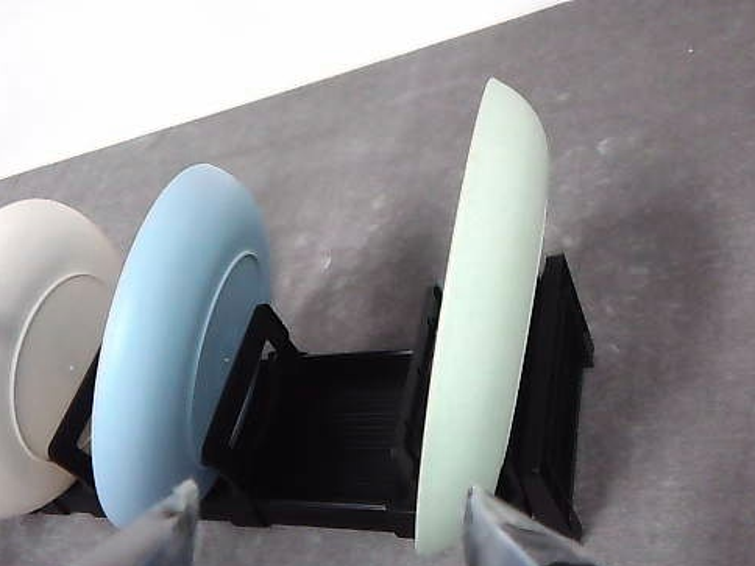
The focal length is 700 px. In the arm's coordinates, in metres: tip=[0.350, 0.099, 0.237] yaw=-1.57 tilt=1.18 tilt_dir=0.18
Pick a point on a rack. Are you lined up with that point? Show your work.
Rack: pixel (336, 421)
Spot straight below the gripper: below the image
Gap right in the image ≈ -0.084 m
Gap up in the image ≈ 0.206 m
Image right, in the arm's axes = (cos(yaw), sin(yaw)) = (cos(-1.57), sin(-1.57)) = (0.001, -1.000)
Image up, in the arm's axes = (-sin(yaw), cos(yaw)) = (1.000, 0.001)
Move = gap right * image right + gap up * image up = -0.084 * (0.001, -1.000) + 0.206 * (1.000, 0.001) = (0.206, 0.084) m
New position = tip + move = (0.350, 0.099) + (0.206, 0.084) = (0.556, 0.183) m
Distance to move = sqrt(0.206^2 + 0.084^2) = 0.222 m
Lined up (within 0.02 m)? 0.222 >= 0.02, so no
